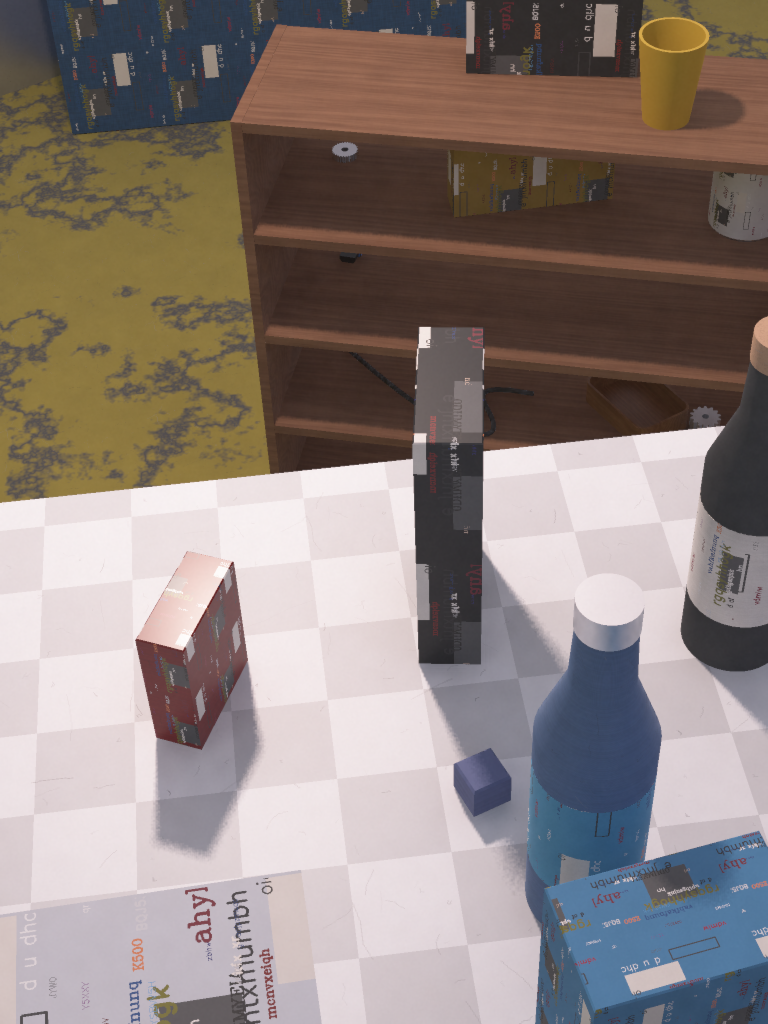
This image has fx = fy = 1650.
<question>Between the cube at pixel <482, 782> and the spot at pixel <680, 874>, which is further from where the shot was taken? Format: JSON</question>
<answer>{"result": "cube at pixel <482, 782>"}</answer>
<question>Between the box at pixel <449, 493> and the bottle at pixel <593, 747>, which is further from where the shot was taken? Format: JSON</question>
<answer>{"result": "box"}</answer>
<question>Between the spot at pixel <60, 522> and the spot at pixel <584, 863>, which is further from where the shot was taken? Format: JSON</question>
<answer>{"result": "spot at pixel <60, 522>"}</answer>
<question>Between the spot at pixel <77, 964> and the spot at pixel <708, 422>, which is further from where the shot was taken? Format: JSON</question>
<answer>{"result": "spot at pixel <708, 422>"}</answer>
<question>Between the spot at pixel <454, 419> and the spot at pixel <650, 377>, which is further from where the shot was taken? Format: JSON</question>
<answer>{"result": "spot at pixel <650, 377>"}</answer>
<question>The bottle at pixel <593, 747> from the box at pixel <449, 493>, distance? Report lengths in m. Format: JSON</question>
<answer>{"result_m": 0.188}</answer>
